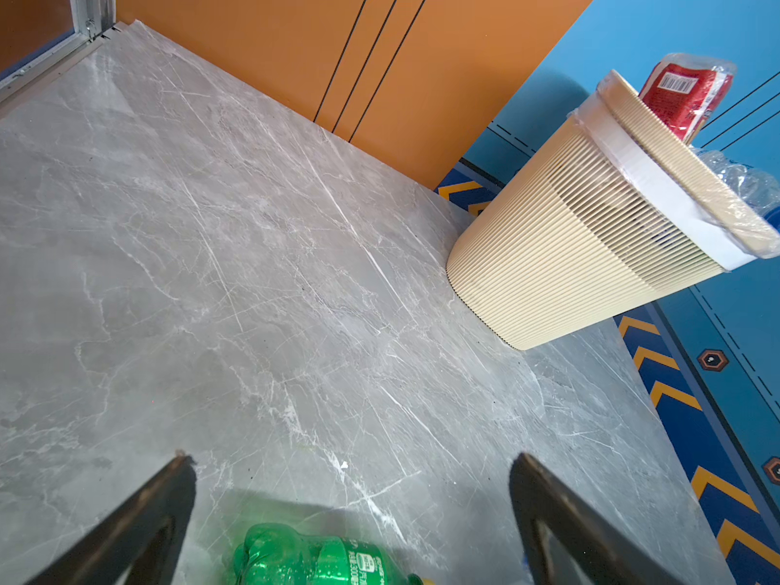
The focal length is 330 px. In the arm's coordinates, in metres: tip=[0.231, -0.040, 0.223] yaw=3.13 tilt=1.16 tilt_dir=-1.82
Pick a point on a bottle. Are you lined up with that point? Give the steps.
Bottle: pixel (279, 557)
Going straight down, the gripper lands at: (212, 519)
Offset right in the picture ≈ 0.037 m
Offset up in the picture ≈ -0.021 m
Picture right, in the arm's axes = (cos(yaw), sin(yaw)) = (cos(3.13), sin(3.13)) = (-1.000, 0.012)
Picture up, in the arm's axes = (-sin(yaw), cos(yaw)) = (-0.012, -1.000)
Move = offset right × picture right + offset up × picture up = 0.037 × (-1.000, 0.012) + (-0.021) × (-0.012, -1.000) = (-0.037, 0.021) m
New position = tip + move = (0.231, -0.040) + (-0.037, 0.021) = (0.194, -0.019) m
Length of the move = √((-0.037)² + 0.021²) = 0.043 m
Lined up (within 0.02 m)? 0.043 ≥ 0.02, so no
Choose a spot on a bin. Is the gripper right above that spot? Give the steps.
Bin: pixel (614, 222)
Going straight down, the gripper lands at: (212, 519)
Offset right in the picture ≈ 0.328 m
Offset up in the picture ≈ 0.253 m
Picture right, in the arm's axes = (cos(yaw), sin(yaw)) = (cos(3.13), sin(3.13)) = (-1.000, 0.012)
Picture up, in the arm's axes = (-sin(yaw), cos(yaw)) = (-0.012, -1.000)
Move = offset right × picture right + offset up × picture up = 0.328 × (-1.000, 0.012) + 0.253 × (-0.012, -1.000) = (-0.331, -0.249) m
New position = tip + move = (0.231, -0.040) + (-0.331, -0.249) = (-0.100, -0.289) m
Length of the move = √((-0.331)² + (-0.249)²) = 0.414 m
Lined up (within 0.02 m)? 0.414 ≥ 0.02, so no
